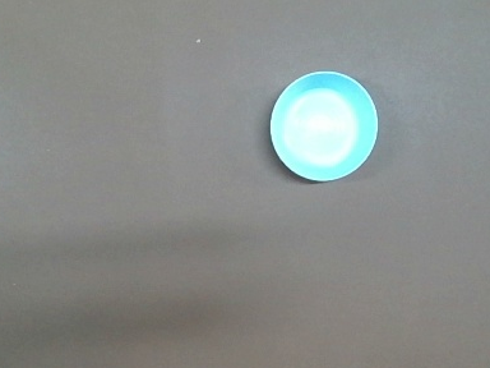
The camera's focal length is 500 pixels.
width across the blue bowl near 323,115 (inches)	4.8
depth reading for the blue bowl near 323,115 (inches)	23.1
